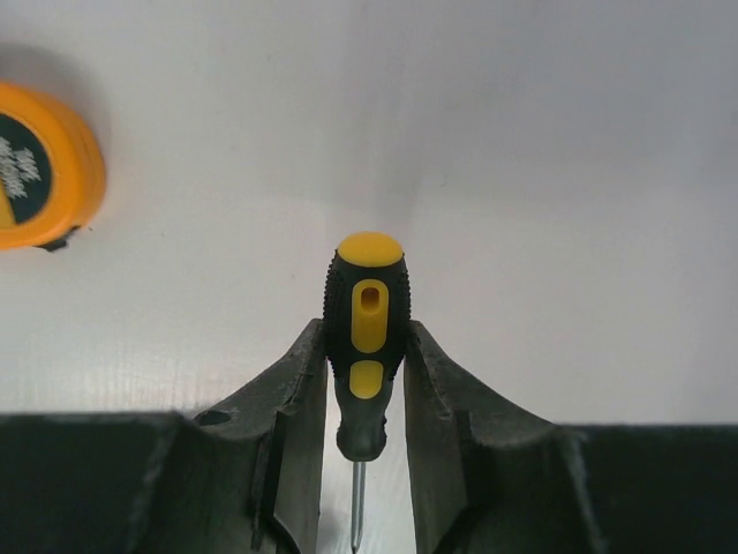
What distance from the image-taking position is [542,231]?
0.21 m

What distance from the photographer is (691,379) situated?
236mm

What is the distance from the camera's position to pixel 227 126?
0.592ft

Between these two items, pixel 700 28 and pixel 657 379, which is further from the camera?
pixel 657 379

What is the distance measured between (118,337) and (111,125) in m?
0.09

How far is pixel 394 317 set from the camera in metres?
0.12

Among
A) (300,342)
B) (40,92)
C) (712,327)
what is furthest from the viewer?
(712,327)

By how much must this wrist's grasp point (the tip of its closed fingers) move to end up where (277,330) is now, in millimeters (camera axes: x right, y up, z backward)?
(-42, -8, -56)

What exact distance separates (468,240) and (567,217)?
0.05 metres

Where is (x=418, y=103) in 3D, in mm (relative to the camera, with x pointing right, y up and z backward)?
(19, 72, -186)

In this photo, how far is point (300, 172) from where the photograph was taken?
188 millimetres

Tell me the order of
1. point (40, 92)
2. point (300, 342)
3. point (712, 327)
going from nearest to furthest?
point (300, 342) < point (40, 92) < point (712, 327)

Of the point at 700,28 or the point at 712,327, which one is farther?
the point at 712,327

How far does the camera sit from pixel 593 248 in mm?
211

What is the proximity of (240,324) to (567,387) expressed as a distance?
0.17 m

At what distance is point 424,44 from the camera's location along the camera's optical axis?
0.592 ft

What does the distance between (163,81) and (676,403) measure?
0.29m

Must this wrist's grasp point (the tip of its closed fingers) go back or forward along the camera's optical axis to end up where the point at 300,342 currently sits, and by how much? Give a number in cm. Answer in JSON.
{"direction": "back", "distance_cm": 3.0}

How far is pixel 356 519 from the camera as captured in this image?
0.669ft

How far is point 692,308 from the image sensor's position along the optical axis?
0.23 metres

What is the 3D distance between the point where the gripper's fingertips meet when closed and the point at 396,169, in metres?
0.08

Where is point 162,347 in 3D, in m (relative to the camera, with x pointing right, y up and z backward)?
(-0.095, -0.032, -0.202)

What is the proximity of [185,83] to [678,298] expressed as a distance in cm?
24.7

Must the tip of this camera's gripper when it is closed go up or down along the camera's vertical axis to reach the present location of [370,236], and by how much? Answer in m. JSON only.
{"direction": "up", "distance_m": 0.028}

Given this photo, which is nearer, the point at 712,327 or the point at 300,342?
the point at 300,342

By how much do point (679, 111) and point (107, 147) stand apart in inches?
9.62

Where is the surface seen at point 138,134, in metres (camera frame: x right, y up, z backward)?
(-0.093, 0.057, -0.178)
